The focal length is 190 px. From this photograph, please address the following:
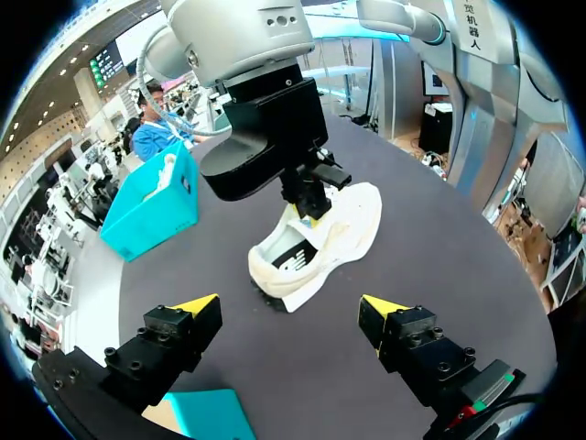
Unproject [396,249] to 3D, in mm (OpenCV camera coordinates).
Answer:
(195, 47, 321)

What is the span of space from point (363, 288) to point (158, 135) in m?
1.47

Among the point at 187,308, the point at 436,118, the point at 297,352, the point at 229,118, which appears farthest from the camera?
the point at 436,118

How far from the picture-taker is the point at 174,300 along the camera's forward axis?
0.34 m

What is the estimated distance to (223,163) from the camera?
0.446 ft

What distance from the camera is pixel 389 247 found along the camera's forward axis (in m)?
0.33

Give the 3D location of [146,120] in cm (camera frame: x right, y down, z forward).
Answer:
(-102.1, -73.8, 94.0)

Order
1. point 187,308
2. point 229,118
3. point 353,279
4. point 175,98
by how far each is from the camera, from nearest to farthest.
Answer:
point 187,308, point 229,118, point 353,279, point 175,98

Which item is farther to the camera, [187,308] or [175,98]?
[175,98]

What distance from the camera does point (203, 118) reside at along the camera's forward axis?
105.91 inches

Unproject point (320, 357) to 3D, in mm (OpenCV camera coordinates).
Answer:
(43, 198, 237)

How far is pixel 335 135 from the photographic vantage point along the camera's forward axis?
24.79 inches

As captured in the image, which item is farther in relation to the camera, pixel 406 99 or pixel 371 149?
pixel 406 99

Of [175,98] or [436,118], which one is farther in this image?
[175,98]

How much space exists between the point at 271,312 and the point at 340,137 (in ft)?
1.90

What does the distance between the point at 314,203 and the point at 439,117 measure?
203.7 cm

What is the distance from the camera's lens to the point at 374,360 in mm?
214

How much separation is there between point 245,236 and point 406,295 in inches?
13.44

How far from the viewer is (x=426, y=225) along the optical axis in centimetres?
33.4

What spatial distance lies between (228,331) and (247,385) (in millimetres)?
103

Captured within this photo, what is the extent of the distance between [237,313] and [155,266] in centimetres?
29.4

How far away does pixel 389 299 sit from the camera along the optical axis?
269 millimetres

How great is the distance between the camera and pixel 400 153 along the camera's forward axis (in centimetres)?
49.7
